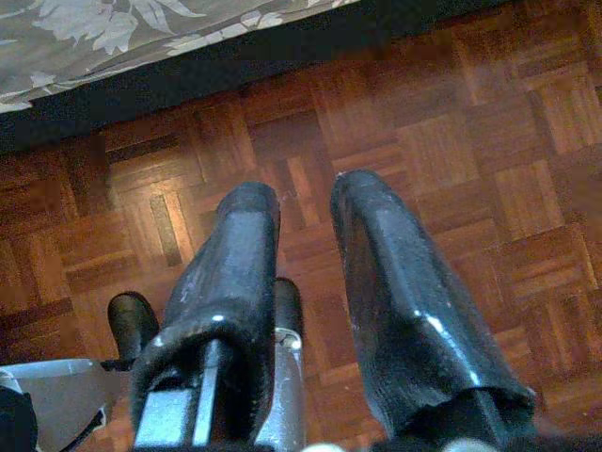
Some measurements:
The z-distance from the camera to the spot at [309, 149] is 0.703 metres.
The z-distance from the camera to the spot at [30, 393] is 0.332 metres.
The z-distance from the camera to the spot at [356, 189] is 0.083 metres.
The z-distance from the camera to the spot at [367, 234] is 0.069 metres.
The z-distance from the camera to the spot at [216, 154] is 0.696 metres.
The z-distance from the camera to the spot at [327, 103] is 0.708 metres.
